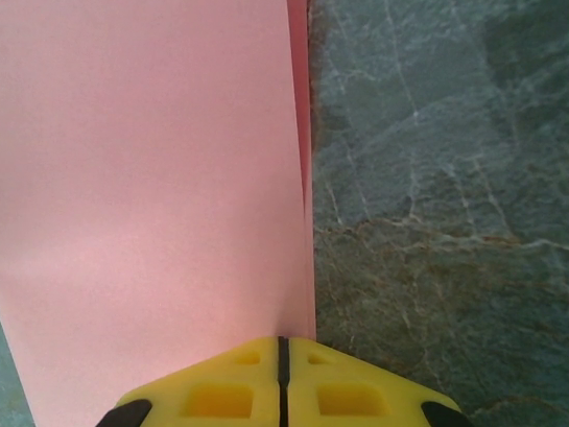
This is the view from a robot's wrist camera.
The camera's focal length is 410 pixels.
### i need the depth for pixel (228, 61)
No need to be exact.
74 millimetres

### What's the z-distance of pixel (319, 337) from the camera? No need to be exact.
88 millimetres

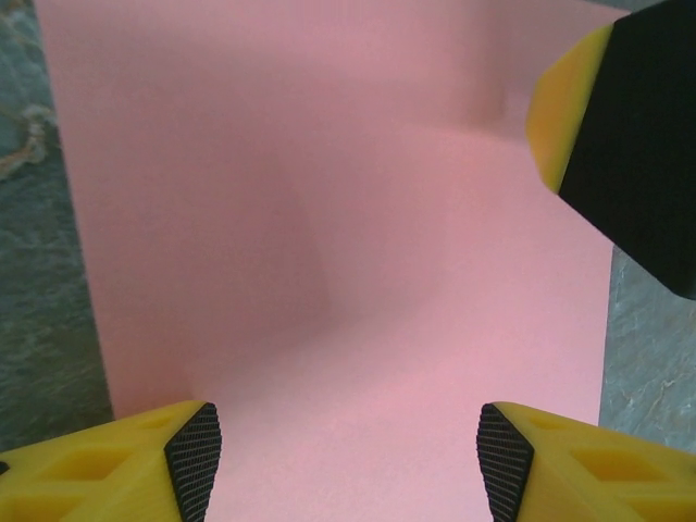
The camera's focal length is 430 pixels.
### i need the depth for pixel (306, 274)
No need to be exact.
106 millimetres

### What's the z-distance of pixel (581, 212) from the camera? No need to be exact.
96 millimetres

